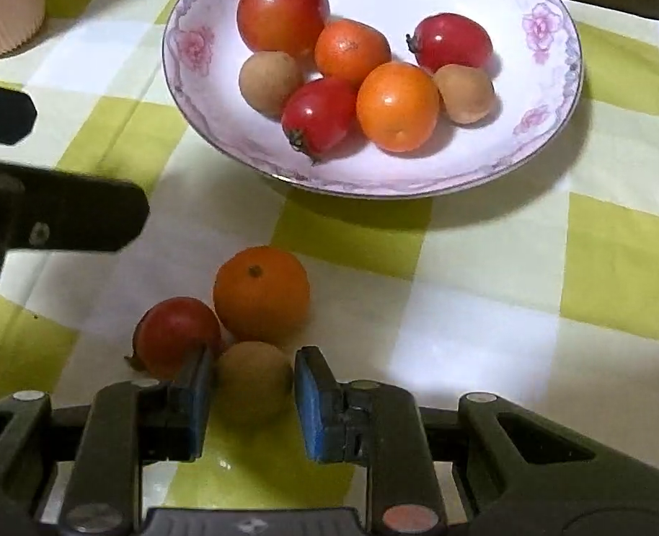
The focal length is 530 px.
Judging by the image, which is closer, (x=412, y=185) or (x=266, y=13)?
(x=412, y=185)

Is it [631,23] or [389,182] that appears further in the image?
[631,23]

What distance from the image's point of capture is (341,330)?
192 mm

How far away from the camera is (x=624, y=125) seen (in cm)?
22.4

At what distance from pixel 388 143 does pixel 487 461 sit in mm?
148

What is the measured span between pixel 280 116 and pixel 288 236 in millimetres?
51

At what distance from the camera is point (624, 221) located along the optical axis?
20.4 cm

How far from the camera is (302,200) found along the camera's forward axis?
216 mm

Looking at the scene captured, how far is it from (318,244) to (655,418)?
14.8 centimetres

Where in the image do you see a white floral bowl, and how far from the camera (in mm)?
(499, 135), 208 mm

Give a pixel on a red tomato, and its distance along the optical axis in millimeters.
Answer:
[175, 331], 169 millimeters

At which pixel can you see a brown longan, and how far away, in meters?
[251, 381], 0.148 meters

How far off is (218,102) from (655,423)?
0.217 meters

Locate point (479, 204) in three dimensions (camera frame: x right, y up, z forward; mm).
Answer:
(62, 25, 212)

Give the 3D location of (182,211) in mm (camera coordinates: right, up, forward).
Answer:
(-60, 23, 216)

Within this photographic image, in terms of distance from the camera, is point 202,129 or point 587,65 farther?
point 587,65

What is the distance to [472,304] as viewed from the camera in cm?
19.3

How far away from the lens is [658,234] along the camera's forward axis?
0.199 meters

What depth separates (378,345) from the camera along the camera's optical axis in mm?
189

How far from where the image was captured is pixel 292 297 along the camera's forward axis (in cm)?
17.6
